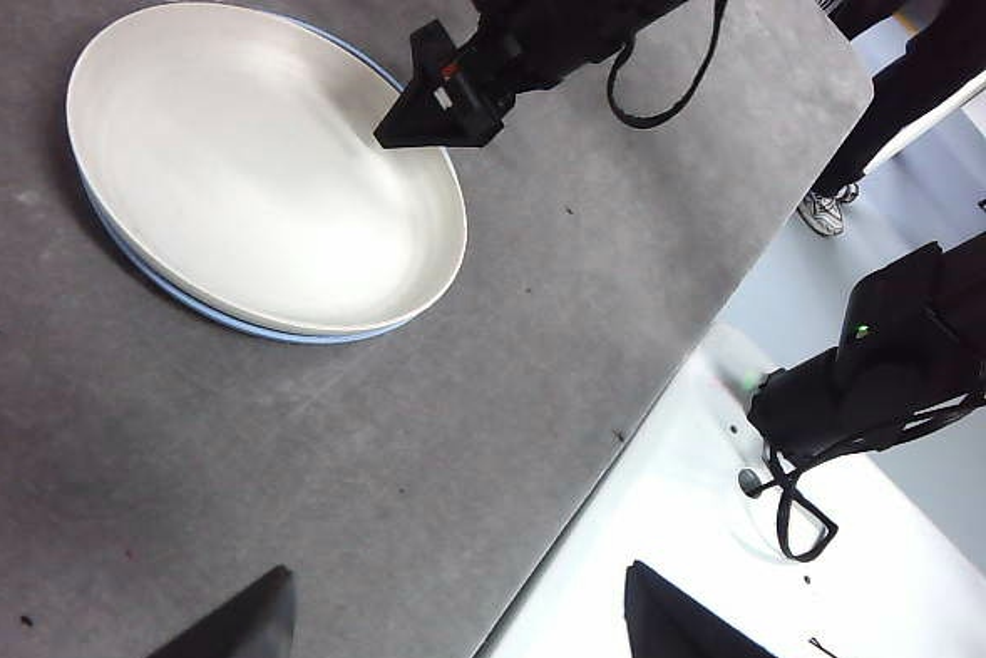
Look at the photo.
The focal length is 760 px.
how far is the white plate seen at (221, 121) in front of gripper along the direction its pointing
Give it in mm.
333
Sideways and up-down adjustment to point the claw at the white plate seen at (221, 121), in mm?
left: 131, up: 69
